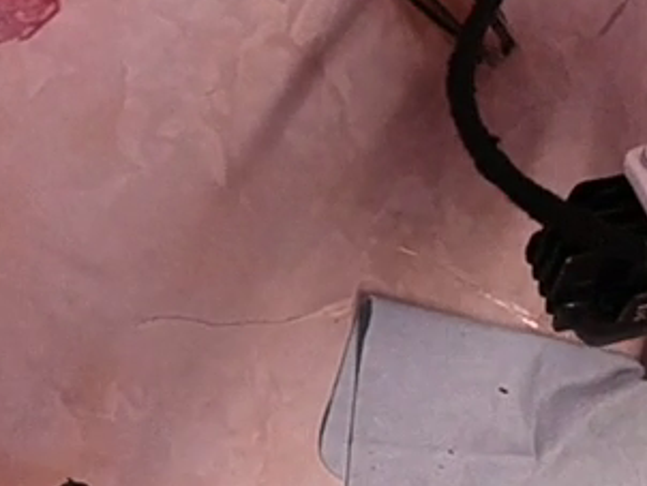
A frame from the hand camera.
### Distance of the spot at pixel column 170, row 86 relative to the spot at pixel column 352, row 343 in inches? Round it. Don't use digits.
four inches

### From the camera, how far is the spot at pixel column 395, row 82 in inches? Round it. Don't use digits.
ten inches

### How far off is the spot at pixel column 88, row 365 from whoever took this picture in inches? Round it. Don't use digits.
eight inches

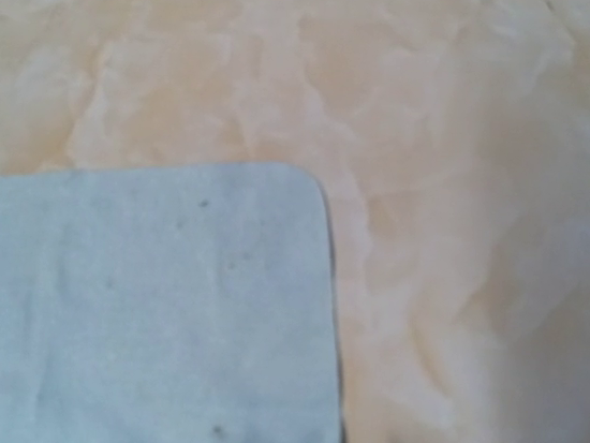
### Distance of the spot at pixel column 520, row 227 relative to the spot at pixel column 175, row 244 in inches? Round it. Don't use digits.
three inches

### From the camera, how far is the spot at pixel column 351, row 400 in inches? Round it. Don't use digits.
four inches

### How far off is the spot at pixel column 226, row 158 from whoever took this picture in inches? Round it. Don't use digits.
five inches

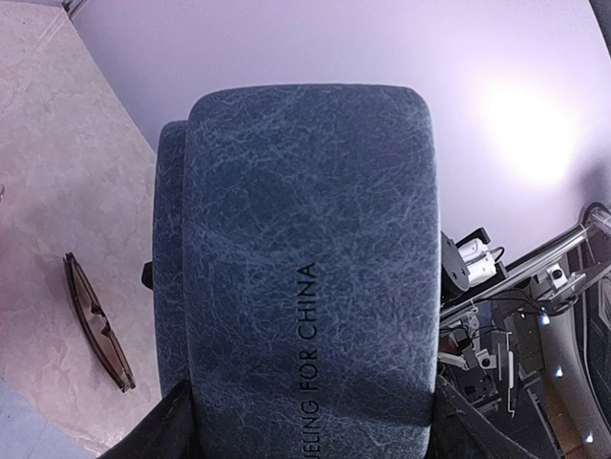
### Distance of the spot at pixel column 371, row 276 relative to the spot at pixel column 31, row 112 in inches? Round it. Don't use digits.
eighteen inches

### From the camera, how far is the spot at pixel column 452, row 115 in inches? Round it. Don't use digits.
twenty-two inches

### How far off is the spot at pixel column 552, row 172 from whoever took this picture in inches? Round it. Don't use digits.
twenty-three inches

